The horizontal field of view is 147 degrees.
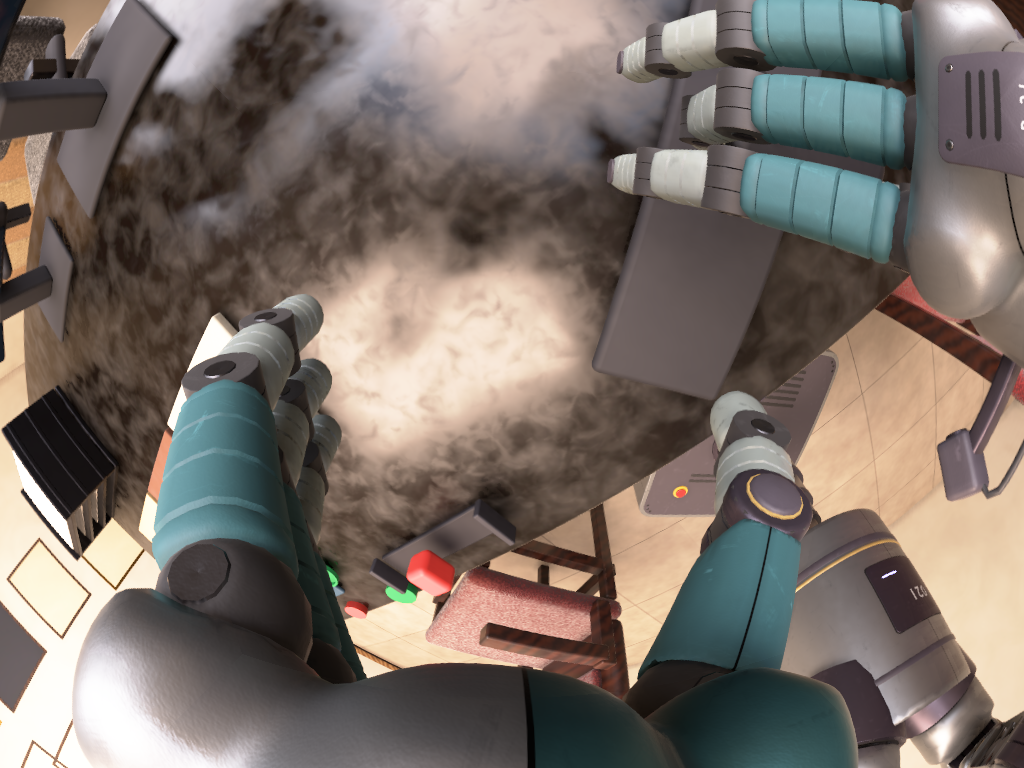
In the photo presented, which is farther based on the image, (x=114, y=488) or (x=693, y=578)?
(x=114, y=488)

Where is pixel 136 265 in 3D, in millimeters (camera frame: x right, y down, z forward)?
(-526, -166, 366)

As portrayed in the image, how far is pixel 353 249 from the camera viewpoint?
1.180ft

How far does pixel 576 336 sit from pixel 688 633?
0.332 metres

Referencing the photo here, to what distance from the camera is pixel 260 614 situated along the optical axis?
4.5 cm

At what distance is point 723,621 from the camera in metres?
0.076

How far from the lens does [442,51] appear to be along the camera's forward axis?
0.267 m

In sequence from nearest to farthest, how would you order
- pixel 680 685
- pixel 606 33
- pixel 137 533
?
pixel 680 685
pixel 606 33
pixel 137 533

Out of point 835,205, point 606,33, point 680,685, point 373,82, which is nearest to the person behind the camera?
point 680,685

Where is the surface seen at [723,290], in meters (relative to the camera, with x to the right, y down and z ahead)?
(0.203, -0.090, 0.339)

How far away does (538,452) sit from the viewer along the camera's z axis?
461 millimetres

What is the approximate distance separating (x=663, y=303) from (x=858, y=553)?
0.589m

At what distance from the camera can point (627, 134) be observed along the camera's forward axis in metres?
0.296

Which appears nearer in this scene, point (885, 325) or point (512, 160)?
point (512, 160)

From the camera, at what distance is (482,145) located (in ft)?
1.017

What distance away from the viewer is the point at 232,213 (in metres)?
0.340

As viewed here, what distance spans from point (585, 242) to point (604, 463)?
257mm

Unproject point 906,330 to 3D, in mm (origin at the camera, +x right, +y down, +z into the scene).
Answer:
(1652, -224, 1080)

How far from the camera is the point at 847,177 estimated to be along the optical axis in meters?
0.089

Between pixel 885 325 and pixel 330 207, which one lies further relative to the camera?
pixel 885 325

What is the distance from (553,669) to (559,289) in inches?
55.43

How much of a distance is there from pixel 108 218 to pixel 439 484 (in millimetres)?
639

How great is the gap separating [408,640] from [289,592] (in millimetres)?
2898
